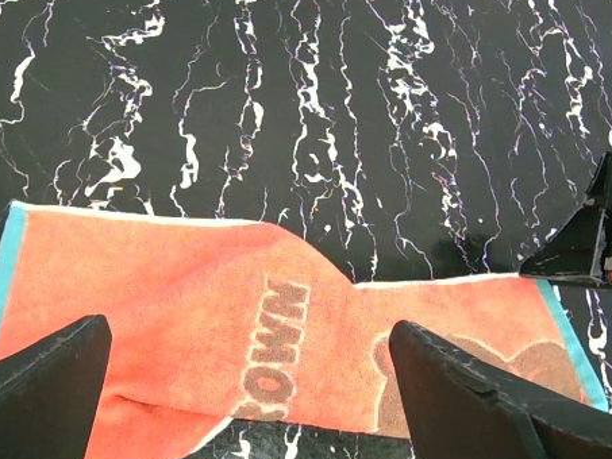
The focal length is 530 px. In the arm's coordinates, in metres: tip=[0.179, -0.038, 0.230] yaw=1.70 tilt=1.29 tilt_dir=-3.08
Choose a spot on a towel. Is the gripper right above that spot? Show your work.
Towel: pixel (235, 323)
Where the gripper would land: (172, 427)
Offset right in the picture ≈ 0.038 m
Offset up in the picture ≈ 0.072 m
Picture right, in the arm's axes = (cos(yaw), sin(yaw)) = (cos(1.70), sin(1.70)) = (-0.129, 0.992)
Picture up, in the arm's axes = (-sin(yaw), cos(yaw)) = (-0.992, -0.129)
Move = offset right * picture right + offset up * picture up = 0.038 * (-0.129, 0.992) + 0.072 * (-0.992, -0.129) = (-0.076, 0.028) m
New position = tip + move = (0.179, -0.038) + (-0.076, 0.028) = (0.103, -0.010) m
Distance to move = sqrt((-0.076)^2 + 0.028^2) = 0.081 m
Lined up (within 0.02 m)? 0.081 >= 0.02, so no
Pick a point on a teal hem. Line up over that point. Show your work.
Teal hem: pixel (14, 230)
Where the gripper would land: (172, 427)
Offset right in the picture ≈ -0.120 m
Offset up in the picture ≈ 0.129 m
Picture right, in the arm's axes = (cos(yaw), sin(yaw)) = (cos(1.70), sin(1.70)) = (-0.129, 0.992)
Picture up, in the arm's axes = (-sin(yaw), cos(yaw)) = (-0.992, -0.129)
Move = offset right * picture right + offset up * picture up = -0.120 * (-0.129, 0.992) + 0.129 * (-0.992, -0.129) = (-0.112, -0.136) m
New position = tip + move = (0.179, -0.038) + (-0.112, -0.136) = (0.067, -0.174) m
Distance to move = sqrt((-0.112)^2 + (-0.136)^2) = 0.176 m
Lined up before the move (within 0.02 m)? 0.176 >= 0.02, so no
